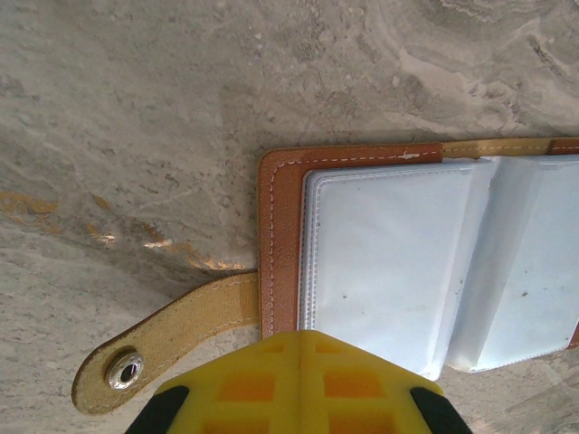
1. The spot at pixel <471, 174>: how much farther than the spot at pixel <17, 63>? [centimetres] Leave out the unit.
3.5
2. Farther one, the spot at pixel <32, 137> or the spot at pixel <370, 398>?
spot at pixel <32, 137>
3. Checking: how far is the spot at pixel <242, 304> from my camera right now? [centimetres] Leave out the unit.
11.9
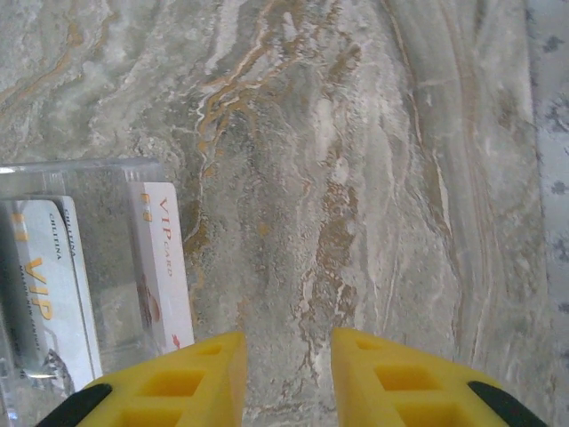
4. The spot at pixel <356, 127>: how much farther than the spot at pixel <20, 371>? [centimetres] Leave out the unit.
8.4
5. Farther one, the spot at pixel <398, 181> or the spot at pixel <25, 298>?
spot at pixel <398, 181>
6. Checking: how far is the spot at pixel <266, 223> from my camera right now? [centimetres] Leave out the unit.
21.7
